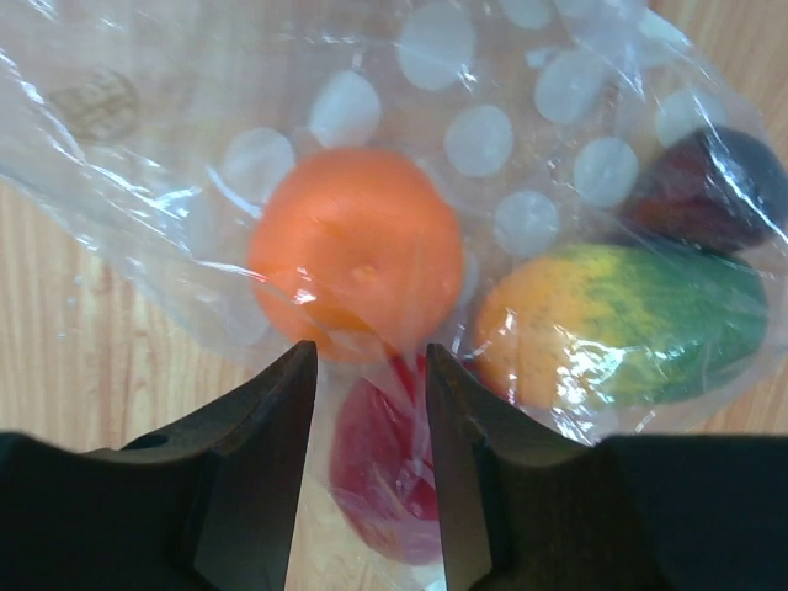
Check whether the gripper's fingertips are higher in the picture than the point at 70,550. Yes.
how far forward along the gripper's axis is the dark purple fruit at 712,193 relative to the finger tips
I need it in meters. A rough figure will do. Approx. 0.08m.
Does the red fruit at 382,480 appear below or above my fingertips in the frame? In the frame, the red fruit at 382,480 is below the fingertips.
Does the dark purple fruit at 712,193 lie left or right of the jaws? From what I can see, right.
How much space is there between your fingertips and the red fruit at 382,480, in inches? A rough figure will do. 2in away.
